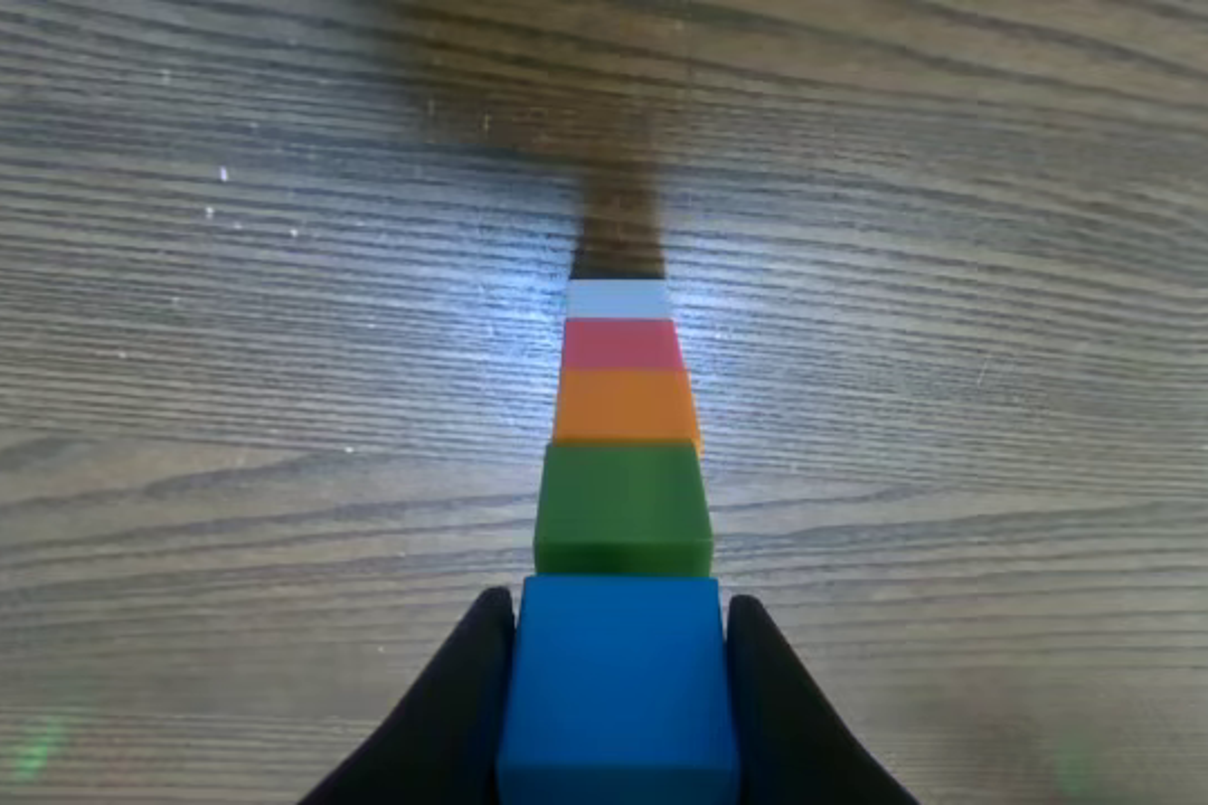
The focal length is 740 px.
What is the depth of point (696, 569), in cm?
9.8
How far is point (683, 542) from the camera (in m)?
0.098
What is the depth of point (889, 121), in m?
0.175
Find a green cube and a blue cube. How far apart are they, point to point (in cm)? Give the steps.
Green cube: at (623, 522), depth ≈ 10.2 cm
Blue cube: at (652, 707), depth ≈ 7.6 cm
Gap across the image ≈ 1.6 cm
Depth gap = 10.2 - 7.6 = 2.6 cm
Straight-line distance = √(gap across the image² + depth gap²) = √(1.6² + 2.6²) = 3.1 cm
